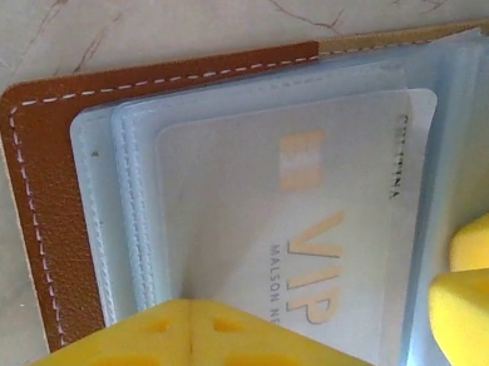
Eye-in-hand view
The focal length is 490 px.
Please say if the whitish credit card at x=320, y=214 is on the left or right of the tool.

right

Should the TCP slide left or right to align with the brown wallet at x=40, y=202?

left

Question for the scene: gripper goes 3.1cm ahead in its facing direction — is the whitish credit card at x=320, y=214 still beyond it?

No

